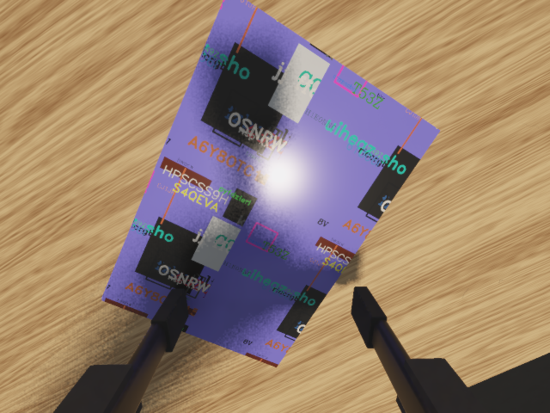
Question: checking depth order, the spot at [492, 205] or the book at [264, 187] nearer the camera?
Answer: book at [264, 187]

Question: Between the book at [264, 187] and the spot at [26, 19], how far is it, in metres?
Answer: 0.161

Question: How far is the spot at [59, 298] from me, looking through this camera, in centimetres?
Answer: 17.2

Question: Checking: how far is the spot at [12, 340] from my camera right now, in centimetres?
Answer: 18.0

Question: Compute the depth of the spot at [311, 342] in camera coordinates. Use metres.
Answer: 0.193

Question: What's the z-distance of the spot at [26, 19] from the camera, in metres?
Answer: 0.124

